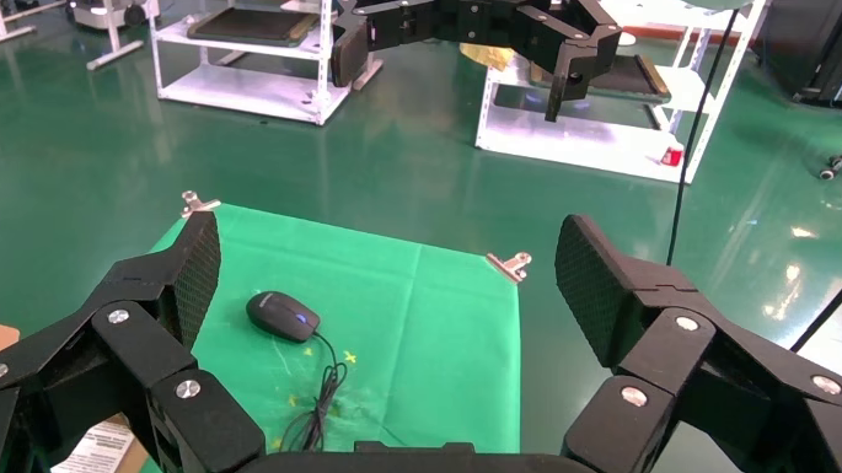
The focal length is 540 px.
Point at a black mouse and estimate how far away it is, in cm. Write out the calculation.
Location: (279, 313)
Edges: (249, 299), (312, 331)
Span in pixels = sqrt((312 - 249)^2 + (331 - 299)^2) = 71 px
True span: about 9.2 cm
Distance from the camera = focal length * true span / span in pixels = 540 * 9.2 / 71 = 70.0 cm
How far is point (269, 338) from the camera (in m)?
0.702
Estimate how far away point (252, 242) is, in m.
0.859
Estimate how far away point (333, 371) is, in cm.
65.4
